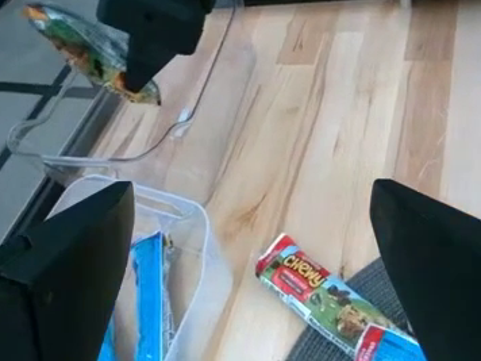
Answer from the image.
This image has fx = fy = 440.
With pixel x growing to the right, is the gripper's x-coordinate larger or smaller than the green-and-tan bar at (88, 46)'s in the camera image?

larger

Placing cropped thumbnails of the red-and-green bar at (333, 300) and the green-and-tan bar at (88, 46) side by side in their original left-to-right order, which would be at the left end, the red-and-green bar at (333, 300) or the green-and-tan bar at (88, 46)?

the green-and-tan bar

Where should a robot be, left or right of the red-and-green bar at (333, 300), to pull it away from the side edge of the picture it's nearest?

left

